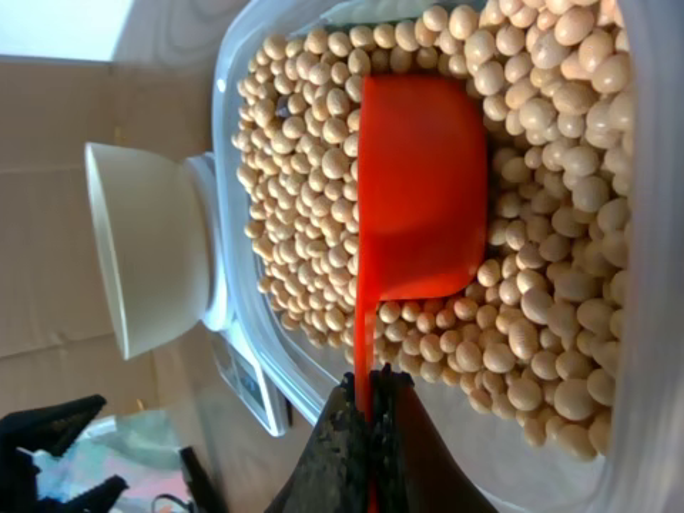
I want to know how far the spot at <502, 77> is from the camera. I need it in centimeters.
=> About 9.1 cm.
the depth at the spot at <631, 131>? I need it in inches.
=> 2.8 in.
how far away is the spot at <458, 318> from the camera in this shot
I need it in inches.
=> About 4.4 in.
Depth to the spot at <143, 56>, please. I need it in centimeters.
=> Maybe 66.3 cm.
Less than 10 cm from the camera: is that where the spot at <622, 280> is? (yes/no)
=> yes
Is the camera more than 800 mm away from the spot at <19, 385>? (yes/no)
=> yes
